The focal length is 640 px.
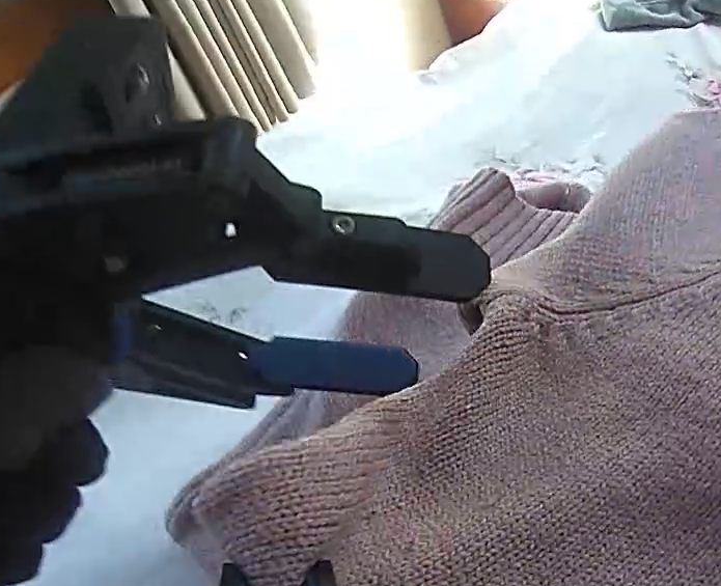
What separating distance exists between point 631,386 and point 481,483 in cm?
4.8

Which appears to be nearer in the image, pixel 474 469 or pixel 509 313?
pixel 474 469

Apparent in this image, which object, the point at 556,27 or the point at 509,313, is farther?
the point at 556,27

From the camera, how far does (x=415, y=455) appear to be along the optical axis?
0.15 m

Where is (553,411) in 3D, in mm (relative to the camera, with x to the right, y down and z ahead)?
(50, 29, 156)

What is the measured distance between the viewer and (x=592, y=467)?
14.0cm

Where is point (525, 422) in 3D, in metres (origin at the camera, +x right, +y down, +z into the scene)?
(0.042, 0.031, 0.156)

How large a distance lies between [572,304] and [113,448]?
290mm

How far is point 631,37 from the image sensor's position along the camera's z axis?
812 millimetres

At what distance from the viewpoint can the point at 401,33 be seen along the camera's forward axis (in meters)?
1.68

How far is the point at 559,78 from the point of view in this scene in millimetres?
768

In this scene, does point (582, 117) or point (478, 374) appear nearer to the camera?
point (478, 374)

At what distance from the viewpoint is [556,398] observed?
0.16 m

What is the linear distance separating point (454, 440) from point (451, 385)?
0.02 metres

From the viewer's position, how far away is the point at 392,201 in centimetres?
53.6

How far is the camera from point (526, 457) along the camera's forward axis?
5.81 inches

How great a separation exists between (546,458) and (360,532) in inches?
1.91

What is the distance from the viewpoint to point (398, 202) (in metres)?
0.53

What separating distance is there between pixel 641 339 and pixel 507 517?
64 millimetres

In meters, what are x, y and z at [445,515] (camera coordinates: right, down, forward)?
(0.020, 0.050, 0.139)

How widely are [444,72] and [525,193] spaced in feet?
1.98

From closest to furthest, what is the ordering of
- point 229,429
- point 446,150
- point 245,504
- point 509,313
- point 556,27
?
point 245,504 → point 509,313 → point 229,429 → point 446,150 → point 556,27

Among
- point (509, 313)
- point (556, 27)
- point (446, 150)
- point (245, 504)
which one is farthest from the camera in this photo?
point (556, 27)
